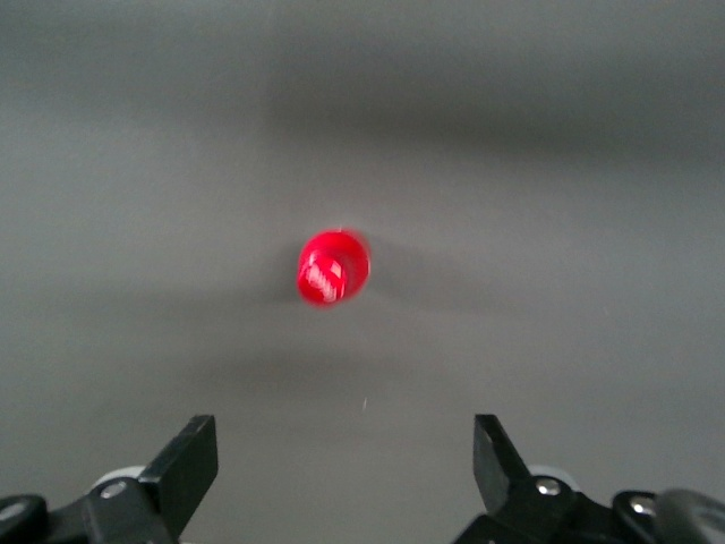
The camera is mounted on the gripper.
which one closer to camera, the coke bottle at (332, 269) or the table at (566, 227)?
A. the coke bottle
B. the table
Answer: A
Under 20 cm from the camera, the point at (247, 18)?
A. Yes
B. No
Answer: B
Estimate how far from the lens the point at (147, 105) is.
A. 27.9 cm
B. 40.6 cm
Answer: B
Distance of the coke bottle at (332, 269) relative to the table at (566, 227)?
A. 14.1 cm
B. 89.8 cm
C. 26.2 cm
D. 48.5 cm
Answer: C
